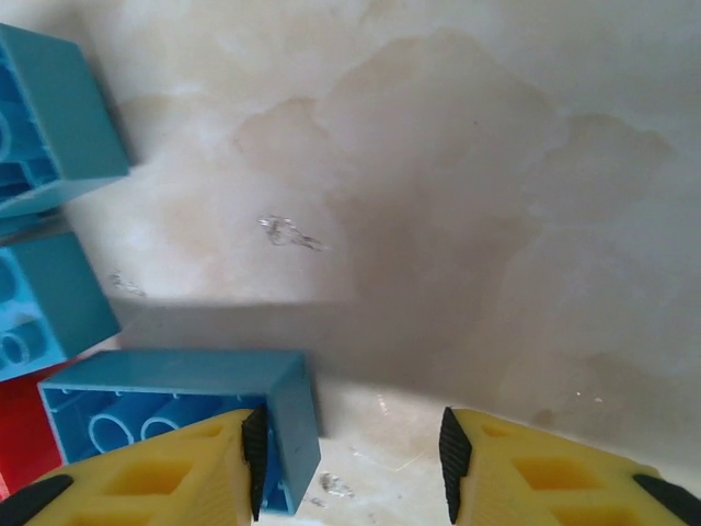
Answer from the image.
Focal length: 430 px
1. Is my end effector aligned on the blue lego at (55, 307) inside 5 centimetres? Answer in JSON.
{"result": false}
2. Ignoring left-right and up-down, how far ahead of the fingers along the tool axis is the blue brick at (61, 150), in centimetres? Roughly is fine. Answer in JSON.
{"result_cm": 2}
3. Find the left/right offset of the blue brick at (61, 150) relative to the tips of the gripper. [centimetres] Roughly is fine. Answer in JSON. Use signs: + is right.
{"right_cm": -6}
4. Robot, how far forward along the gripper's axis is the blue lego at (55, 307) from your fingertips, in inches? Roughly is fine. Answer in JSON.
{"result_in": 1}
